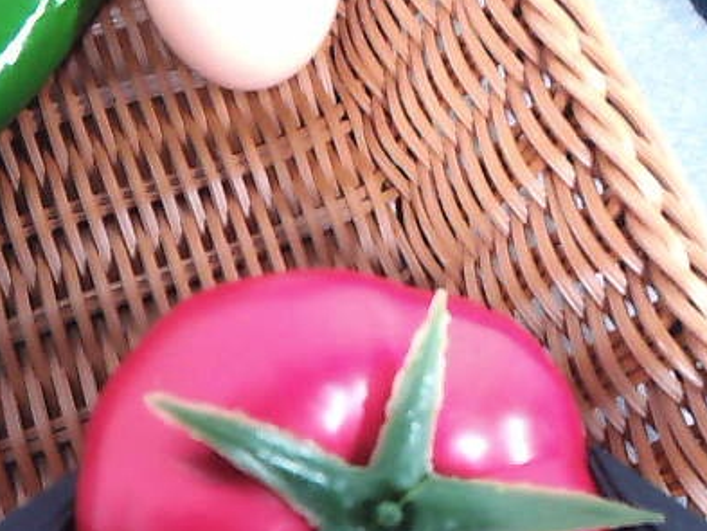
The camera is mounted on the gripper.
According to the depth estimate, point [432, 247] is 7.2in from the camera.
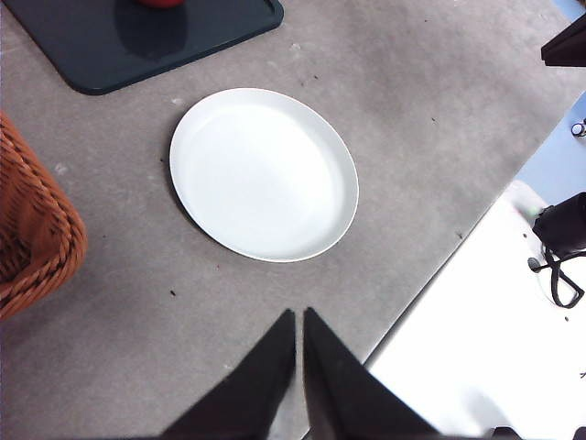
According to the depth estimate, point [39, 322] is 11.6in from the camera.
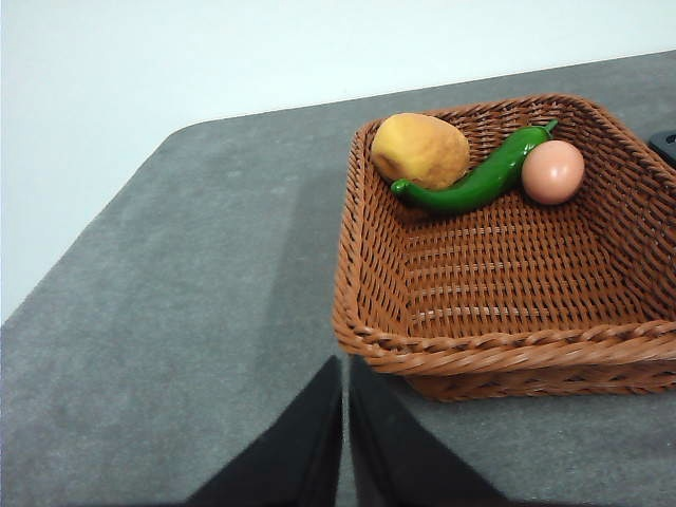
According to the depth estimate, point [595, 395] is 9.4in from the camera.
